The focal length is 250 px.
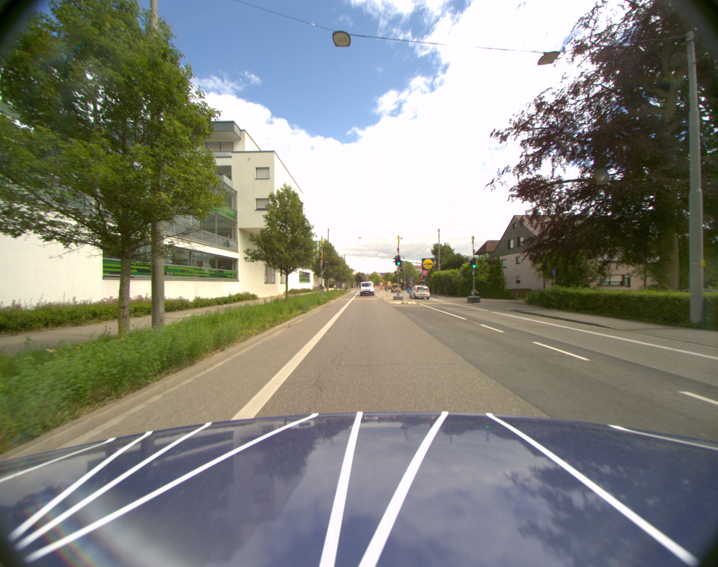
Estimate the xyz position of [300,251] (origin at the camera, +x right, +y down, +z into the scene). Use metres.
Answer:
(-3.71, -2.17, 15.72)

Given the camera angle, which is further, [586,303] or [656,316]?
[586,303]

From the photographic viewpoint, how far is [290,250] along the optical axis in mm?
15040

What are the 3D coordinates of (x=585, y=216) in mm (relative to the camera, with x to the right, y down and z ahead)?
(16300, -5067, 18247)

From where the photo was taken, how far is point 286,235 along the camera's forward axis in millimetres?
15679

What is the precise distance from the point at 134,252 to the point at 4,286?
7.58 m

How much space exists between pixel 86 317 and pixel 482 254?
161 ft

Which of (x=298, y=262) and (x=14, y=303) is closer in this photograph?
(x=14, y=303)

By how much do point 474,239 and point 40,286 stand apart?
2607 centimetres

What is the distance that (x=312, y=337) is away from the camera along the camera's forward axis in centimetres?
831

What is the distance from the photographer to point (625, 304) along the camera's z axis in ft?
35.7

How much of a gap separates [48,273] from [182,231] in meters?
8.31

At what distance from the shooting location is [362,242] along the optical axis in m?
23.1

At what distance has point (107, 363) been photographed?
3443 mm

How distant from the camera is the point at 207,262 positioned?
25316 millimetres

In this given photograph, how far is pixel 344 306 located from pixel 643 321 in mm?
16024

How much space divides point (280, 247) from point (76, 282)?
27.6ft

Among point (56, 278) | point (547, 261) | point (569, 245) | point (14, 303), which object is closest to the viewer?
point (14, 303)

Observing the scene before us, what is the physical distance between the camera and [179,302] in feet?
46.5

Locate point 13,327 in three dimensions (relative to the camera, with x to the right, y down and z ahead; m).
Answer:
(-10.20, 1.21, 7.42)

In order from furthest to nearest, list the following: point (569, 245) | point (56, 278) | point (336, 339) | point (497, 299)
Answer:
point (497, 299)
point (569, 245)
point (56, 278)
point (336, 339)

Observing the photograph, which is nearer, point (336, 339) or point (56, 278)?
point (336, 339)

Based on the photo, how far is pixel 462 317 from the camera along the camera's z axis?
44.7ft
